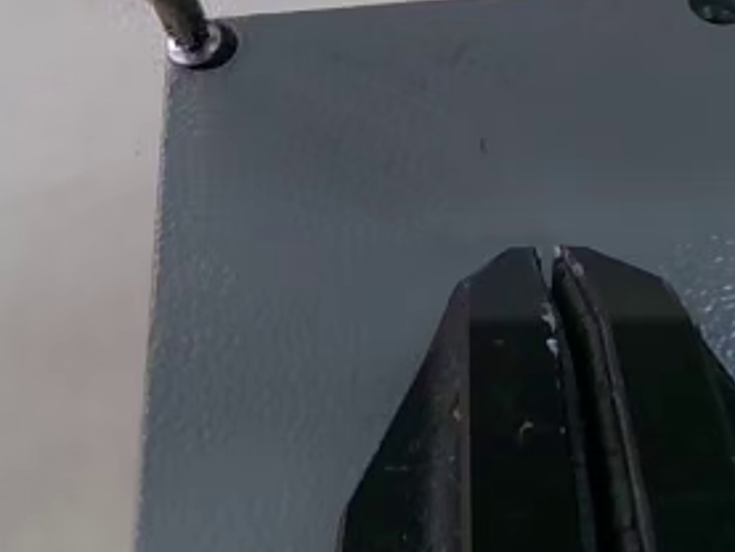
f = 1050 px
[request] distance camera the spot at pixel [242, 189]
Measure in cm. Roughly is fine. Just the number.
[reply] 11
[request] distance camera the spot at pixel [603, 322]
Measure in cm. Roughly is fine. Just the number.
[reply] 8
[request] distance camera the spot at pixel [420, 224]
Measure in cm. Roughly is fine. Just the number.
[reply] 11
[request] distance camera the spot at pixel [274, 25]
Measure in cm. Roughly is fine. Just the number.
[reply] 12
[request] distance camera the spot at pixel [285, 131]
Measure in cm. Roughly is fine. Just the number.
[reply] 12
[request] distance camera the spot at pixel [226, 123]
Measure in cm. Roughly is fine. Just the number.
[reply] 12
